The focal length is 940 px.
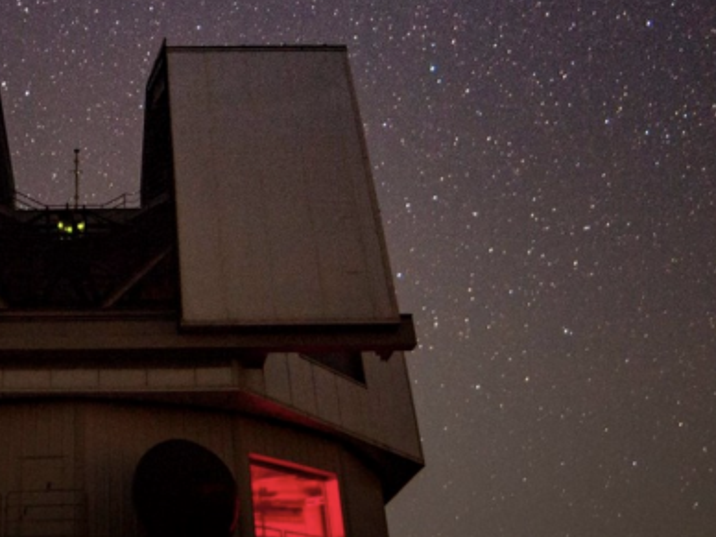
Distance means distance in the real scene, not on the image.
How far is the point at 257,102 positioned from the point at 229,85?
0.64 meters

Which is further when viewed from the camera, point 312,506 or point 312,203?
point 312,506

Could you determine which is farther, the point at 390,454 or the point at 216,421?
the point at 390,454

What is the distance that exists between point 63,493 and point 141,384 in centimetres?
253

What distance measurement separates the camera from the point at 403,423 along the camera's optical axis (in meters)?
25.3

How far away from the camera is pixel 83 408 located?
1827 centimetres

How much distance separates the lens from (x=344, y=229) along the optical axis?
1771 cm

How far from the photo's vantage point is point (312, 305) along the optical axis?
55.3ft

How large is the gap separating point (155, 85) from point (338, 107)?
4151mm

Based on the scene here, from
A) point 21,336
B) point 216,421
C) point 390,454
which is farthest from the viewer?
point 390,454

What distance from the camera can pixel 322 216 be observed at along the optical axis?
17.7 metres

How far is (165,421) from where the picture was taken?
751 inches

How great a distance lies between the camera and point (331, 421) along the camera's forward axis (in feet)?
71.9

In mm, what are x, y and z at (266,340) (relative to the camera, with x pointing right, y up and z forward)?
(-1522, -1244, 16529)

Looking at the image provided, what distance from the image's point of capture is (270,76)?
1886cm

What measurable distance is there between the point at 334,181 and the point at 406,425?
9284 millimetres

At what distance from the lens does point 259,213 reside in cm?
1746

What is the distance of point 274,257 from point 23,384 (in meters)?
5.48

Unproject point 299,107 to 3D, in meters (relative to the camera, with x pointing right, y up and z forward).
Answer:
(-1.06, 3.13, 18.73)

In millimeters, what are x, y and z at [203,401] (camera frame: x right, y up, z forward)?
(-3054, -2736, 19443)

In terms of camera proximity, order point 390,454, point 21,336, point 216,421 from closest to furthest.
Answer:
point 21,336
point 216,421
point 390,454

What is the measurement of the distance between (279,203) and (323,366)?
6.04 m
